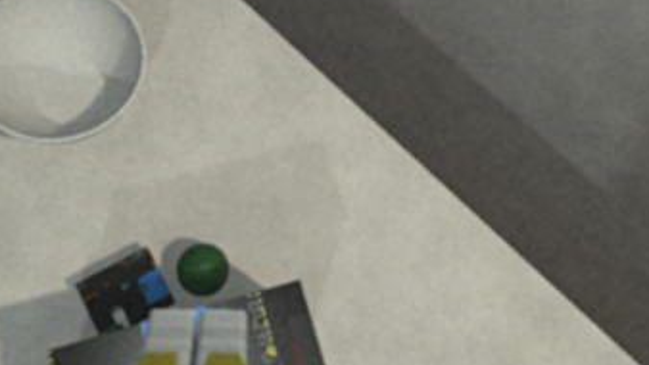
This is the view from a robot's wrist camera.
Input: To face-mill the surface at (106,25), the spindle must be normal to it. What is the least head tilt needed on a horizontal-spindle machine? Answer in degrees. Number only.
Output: 29
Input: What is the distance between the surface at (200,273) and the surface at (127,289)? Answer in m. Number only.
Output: 0.06
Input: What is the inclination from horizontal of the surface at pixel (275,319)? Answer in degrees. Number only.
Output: 0
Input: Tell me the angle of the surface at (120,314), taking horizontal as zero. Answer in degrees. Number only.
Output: 1
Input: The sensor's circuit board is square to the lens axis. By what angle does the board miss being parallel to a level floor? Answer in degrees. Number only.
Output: 19
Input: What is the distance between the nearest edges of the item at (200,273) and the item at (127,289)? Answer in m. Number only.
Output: 0.01
